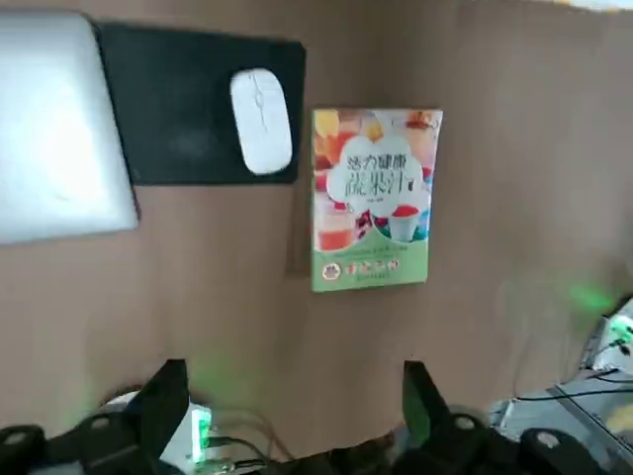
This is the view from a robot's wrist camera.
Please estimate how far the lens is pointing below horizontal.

About 59°.

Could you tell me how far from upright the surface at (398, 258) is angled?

About 77°.

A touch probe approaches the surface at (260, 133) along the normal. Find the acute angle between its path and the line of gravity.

About 7°.

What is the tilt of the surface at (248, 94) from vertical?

About 72°.

